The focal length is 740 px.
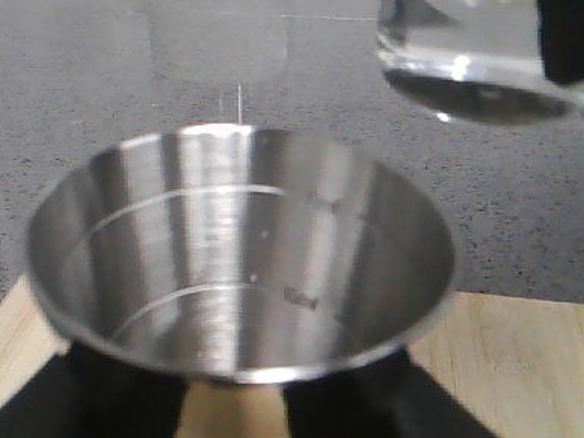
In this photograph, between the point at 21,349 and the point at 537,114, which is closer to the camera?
the point at 537,114

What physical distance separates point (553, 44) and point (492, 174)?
35.6 cm

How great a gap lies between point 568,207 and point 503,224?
0.148 feet

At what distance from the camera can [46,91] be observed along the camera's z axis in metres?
0.556

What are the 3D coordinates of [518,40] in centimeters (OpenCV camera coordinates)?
(3.8, -3.0, 12.6)

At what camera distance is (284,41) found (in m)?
0.675

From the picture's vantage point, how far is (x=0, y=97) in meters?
0.545

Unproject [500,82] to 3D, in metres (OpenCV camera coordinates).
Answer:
(0.036, -0.024, 0.132)

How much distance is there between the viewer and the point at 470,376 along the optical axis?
29.2 centimetres

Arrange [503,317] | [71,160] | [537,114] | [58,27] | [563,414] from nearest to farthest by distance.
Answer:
[537,114] → [563,414] → [503,317] → [71,160] → [58,27]

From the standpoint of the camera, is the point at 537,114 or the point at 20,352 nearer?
the point at 537,114

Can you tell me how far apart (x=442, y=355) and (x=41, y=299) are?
0.785ft

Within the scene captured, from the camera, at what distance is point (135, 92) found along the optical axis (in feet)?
1.843

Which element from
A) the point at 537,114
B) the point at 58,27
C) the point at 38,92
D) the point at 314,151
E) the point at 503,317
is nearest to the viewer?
the point at 314,151

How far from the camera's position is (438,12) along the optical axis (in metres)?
0.129

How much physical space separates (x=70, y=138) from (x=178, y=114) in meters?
0.081

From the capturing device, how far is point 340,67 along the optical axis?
24.46 inches

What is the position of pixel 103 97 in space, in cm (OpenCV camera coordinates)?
(-14.3, -9.2, 55.1)

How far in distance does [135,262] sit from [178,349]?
1.8 centimetres

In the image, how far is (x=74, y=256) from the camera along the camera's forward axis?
0.098m

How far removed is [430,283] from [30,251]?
0.159 ft

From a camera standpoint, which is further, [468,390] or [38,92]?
[38,92]

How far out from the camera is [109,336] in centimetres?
10.7
